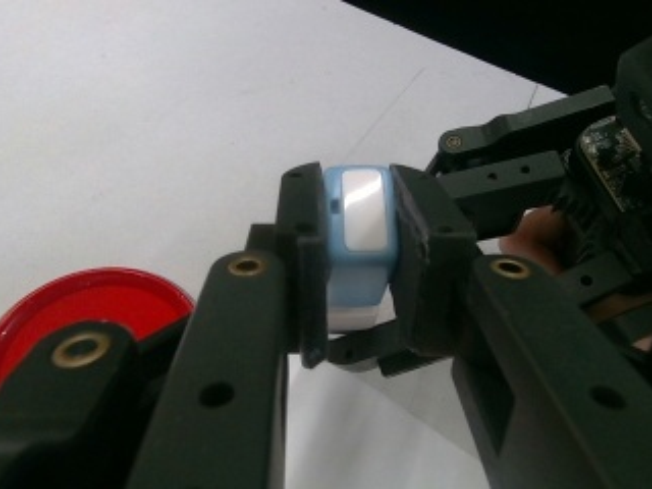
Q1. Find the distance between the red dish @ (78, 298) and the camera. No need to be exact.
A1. 0.17 meters

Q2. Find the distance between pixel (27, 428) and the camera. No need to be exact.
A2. 0.05 meters

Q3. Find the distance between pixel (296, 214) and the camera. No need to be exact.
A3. 0.09 meters

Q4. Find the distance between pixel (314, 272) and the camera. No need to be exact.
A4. 0.08 meters

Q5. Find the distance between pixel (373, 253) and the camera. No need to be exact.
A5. 0.10 meters

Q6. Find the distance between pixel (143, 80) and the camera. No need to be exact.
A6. 0.29 meters

